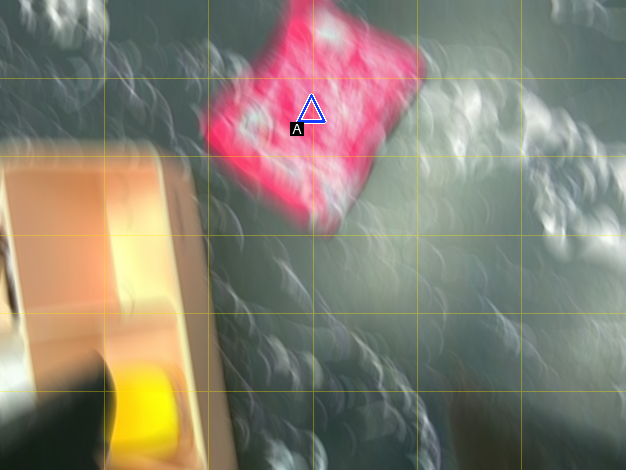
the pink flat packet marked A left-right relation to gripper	right
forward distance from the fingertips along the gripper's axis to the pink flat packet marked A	20.3 cm
